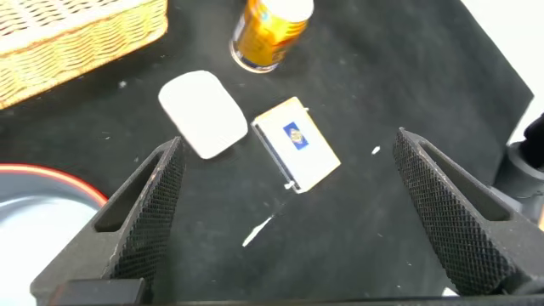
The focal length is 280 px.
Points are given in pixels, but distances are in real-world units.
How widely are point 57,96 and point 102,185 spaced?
91mm

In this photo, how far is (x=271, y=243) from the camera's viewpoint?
0.276 metres

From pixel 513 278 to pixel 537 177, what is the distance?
1.874ft

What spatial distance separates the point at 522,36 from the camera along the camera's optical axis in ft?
1.980

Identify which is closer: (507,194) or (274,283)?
(274,283)

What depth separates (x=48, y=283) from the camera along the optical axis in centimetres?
6.0

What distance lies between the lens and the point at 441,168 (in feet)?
0.321

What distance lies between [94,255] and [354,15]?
485mm

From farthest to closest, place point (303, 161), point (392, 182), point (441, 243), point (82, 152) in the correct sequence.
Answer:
1. point (392, 182)
2. point (303, 161)
3. point (82, 152)
4. point (441, 243)

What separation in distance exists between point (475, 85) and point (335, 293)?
496mm

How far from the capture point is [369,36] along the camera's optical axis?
44.1cm

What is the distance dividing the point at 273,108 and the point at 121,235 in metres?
0.251

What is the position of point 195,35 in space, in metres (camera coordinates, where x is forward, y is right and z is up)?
(0.315, -0.082, 0.135)

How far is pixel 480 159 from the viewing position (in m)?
0.468

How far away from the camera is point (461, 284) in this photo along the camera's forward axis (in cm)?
8.6

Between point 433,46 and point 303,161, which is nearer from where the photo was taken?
point 303,161

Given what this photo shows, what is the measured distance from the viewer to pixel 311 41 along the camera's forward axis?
15.18 inches

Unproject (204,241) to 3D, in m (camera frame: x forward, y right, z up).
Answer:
(0.252, -0.057, -0.082)

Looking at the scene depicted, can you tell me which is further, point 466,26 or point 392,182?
point 466,26

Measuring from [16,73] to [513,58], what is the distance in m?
0.878

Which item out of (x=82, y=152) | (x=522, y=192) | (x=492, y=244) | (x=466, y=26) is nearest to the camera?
(x=492, y=244)

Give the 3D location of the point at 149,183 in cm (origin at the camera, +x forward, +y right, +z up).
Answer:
(8.6, -3.7, -1.0)

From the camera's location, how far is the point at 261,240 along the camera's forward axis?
273 mm
